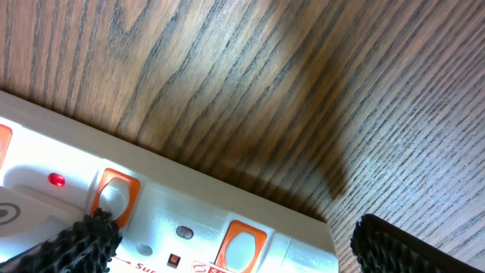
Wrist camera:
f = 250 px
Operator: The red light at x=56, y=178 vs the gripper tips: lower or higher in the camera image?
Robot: higher
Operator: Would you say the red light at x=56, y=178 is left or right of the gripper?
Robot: left
